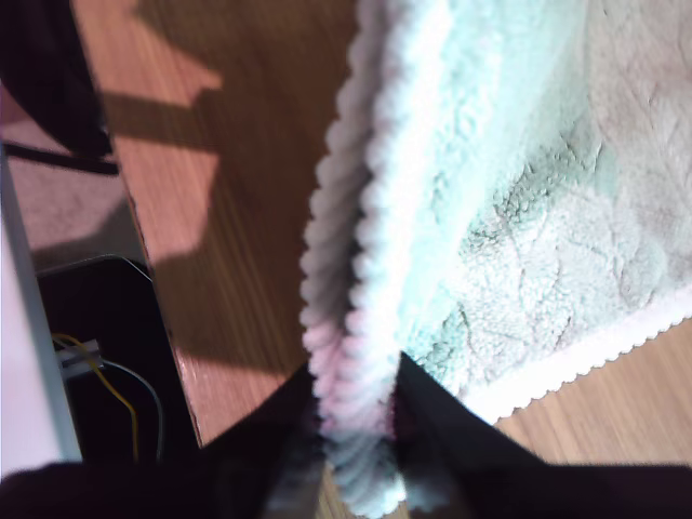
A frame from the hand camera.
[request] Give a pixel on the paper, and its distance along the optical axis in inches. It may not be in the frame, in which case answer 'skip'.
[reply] skip
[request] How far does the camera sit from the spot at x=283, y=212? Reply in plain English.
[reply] The scene depth at the spot at x=283, y=212 is 6.5 inches.
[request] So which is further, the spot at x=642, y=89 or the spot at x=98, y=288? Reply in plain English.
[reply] Looking at the spot at x=642, y=89 and the spot at x=98, y=288, the one further back is the spot at x=98, y=288.
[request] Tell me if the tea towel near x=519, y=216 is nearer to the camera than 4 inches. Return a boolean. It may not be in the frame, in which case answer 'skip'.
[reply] false
